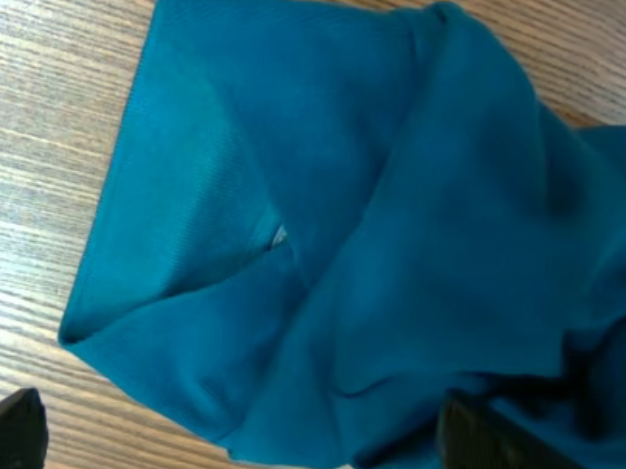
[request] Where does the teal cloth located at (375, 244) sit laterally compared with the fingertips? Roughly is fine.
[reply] Right: 5 centimetres.
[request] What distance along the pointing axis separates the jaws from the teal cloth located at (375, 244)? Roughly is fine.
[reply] Approximately 10 centimetres.
